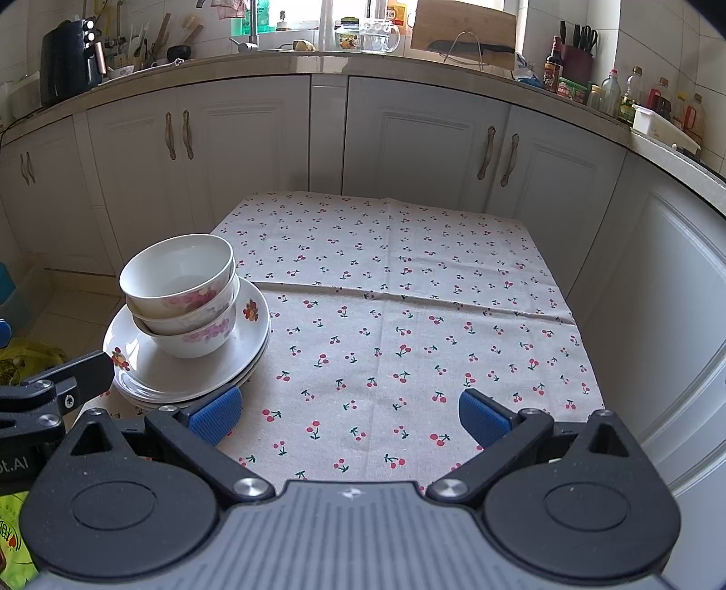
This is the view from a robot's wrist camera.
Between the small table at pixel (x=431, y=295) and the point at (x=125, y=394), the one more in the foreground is the point at (x=125, y=394).
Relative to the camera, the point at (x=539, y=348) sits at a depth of 36.3 centimetres.
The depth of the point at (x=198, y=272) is 31.3 centimetres.
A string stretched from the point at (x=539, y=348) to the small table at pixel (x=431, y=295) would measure 15.5 centimetres.
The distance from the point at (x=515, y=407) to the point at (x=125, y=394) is 37.2 centimetres.
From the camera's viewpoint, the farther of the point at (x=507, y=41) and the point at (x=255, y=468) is the point at (x=507, y=41).
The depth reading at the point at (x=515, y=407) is 30.2 centimetres.
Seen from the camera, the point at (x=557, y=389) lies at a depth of 31.6 centimetres.
